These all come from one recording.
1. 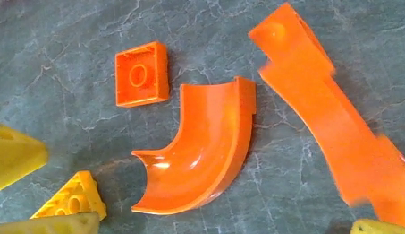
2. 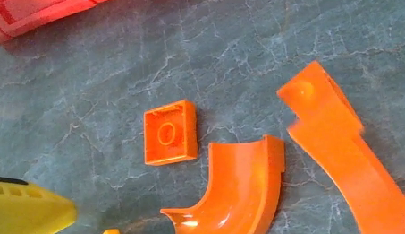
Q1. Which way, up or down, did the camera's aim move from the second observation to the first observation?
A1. down

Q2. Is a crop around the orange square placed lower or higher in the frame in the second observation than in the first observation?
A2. lower

